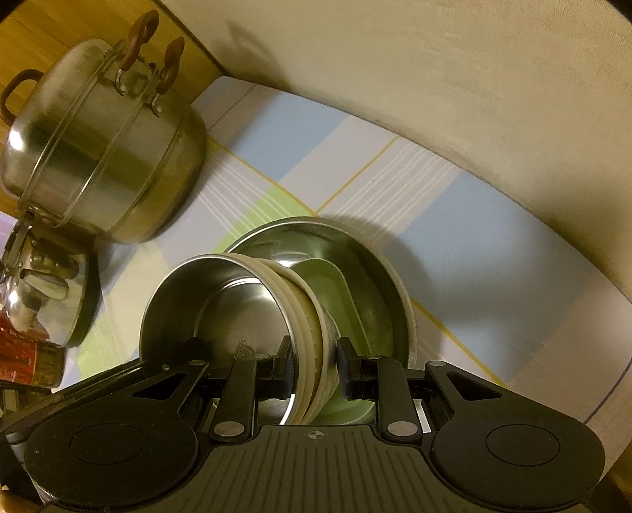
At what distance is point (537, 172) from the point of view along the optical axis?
0.157 metres

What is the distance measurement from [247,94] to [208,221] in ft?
0.808

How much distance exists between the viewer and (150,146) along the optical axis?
0.305 metres

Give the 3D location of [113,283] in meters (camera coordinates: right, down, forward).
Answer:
(-0.348, 0.019, 0.443)

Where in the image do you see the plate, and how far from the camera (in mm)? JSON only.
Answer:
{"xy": [379, 268], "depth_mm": 199}

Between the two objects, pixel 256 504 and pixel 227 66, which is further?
pixel 227 66

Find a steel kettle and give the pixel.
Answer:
(43, 288)

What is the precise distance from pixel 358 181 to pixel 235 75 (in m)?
0.418

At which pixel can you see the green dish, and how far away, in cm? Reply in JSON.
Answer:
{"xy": [335, 292], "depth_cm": 23.1}

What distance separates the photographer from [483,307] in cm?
18.8

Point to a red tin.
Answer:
(23, 359)

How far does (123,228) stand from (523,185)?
0.466 metres

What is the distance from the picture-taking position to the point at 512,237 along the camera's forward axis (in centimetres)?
19.1

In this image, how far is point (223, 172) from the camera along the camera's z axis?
376mm

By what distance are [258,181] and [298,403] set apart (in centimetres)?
28.2

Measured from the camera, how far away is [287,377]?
0.097 m

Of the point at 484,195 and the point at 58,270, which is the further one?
the point at 58,270

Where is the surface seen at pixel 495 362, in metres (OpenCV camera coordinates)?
(0.133, 0.063, 0.173)

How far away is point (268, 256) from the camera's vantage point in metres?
0.257

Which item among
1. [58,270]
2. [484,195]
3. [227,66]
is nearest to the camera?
[484,195]

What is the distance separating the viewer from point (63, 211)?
291mm
